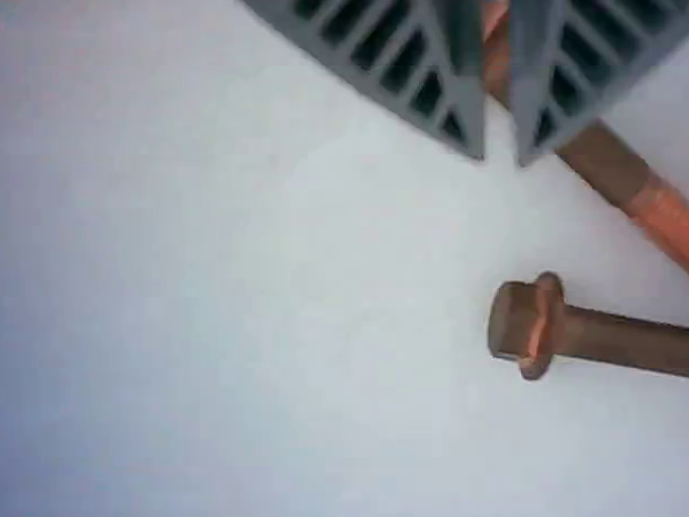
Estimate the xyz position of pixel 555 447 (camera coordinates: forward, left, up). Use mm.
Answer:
(186, -76, -68)

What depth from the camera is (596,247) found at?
20.9cm

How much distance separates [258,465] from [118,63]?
18.2 cm

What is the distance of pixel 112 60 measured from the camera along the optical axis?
0.740 feet

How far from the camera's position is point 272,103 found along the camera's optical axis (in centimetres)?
22.3

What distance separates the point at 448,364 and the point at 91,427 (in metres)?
0.132

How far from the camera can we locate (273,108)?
0.222 m

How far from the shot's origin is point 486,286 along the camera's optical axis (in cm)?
20.2

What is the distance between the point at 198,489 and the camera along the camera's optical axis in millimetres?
176

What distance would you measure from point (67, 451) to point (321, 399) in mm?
91

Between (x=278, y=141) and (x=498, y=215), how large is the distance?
98mm

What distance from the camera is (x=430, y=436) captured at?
185mm

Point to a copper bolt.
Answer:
(621, 178)

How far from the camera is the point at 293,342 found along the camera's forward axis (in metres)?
0.192

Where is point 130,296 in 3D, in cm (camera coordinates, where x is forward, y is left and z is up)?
(19.4, 8.3, -1.5)
